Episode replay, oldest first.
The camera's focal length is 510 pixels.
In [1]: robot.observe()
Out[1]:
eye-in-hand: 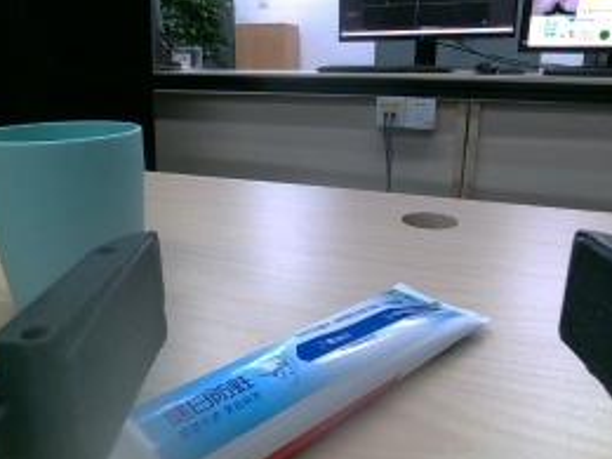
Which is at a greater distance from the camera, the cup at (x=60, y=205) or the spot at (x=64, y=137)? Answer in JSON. {"answer": "spot at (x=64, y=137)"}
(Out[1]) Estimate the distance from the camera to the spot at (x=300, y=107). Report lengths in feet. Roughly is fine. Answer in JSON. {"answer_ft": 5}
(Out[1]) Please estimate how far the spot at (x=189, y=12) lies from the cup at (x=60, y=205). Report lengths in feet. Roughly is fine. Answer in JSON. {"answer_ft": 8}
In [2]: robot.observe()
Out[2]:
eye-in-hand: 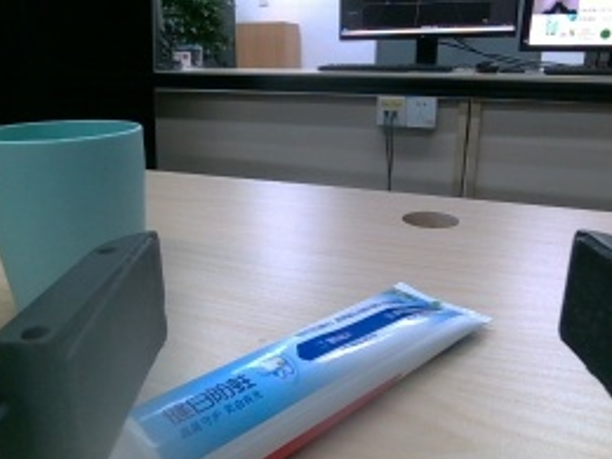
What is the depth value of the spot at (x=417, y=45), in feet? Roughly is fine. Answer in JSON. {"answer_ft": 6}
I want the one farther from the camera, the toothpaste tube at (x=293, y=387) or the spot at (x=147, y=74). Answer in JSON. {"answer": "spot at (x=147, y=74)"}
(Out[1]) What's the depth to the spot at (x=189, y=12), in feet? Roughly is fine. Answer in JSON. {"answer_ft": 8}
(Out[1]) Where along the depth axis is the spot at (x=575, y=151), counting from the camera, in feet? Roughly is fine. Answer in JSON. {"answer_ft": 4}
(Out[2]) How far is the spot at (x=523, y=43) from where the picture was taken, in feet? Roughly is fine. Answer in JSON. {"answer_ft": 5}
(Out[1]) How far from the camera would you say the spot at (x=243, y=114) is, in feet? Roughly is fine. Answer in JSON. {"answer_ft": 5}
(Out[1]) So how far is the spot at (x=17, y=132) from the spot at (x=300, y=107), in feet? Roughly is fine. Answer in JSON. {"answer_ft": 4}
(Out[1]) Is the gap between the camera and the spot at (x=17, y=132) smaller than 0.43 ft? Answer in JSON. {"answer": false}
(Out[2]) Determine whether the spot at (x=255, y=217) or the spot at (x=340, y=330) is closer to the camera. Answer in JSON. {"answer": "spot at (x=340, y=330)"}
